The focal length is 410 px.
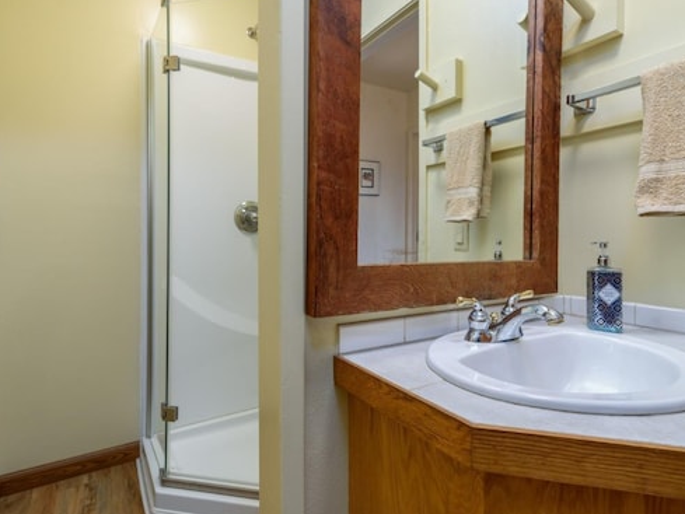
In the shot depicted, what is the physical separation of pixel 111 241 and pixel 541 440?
1.77m

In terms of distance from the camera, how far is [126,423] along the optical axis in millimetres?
1811

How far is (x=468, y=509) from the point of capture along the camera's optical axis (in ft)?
1.86

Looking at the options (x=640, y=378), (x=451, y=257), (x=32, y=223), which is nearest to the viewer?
(x=640, y=378)

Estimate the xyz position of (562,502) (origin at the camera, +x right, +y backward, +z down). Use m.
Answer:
(0.28, -0.52, 0.31)

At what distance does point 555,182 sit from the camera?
112 centimetres

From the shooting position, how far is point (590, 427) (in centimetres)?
49

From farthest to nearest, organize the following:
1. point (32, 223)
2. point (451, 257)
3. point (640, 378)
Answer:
point (32, 223) → point (451, 257) → point (640, 378)

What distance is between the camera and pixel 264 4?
2.51ft

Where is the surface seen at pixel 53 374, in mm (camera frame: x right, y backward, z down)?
(-1135, -1676, 460)

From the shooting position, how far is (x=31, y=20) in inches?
61.5

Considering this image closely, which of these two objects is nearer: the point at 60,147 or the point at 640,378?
the point at 640,378

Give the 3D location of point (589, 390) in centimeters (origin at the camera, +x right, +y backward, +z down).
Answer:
(52, -85, 28)

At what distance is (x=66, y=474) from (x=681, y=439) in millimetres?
2027

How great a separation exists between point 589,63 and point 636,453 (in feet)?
3.40

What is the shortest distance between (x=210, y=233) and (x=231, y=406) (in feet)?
2.63

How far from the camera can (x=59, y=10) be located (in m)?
1.60

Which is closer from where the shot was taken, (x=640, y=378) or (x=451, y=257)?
(x=640, y=378)

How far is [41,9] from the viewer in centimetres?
157

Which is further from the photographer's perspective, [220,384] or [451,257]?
[220,384]

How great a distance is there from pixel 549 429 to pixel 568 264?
79 cm

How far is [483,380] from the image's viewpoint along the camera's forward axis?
0.61 meters

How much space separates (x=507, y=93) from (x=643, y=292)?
628 mm
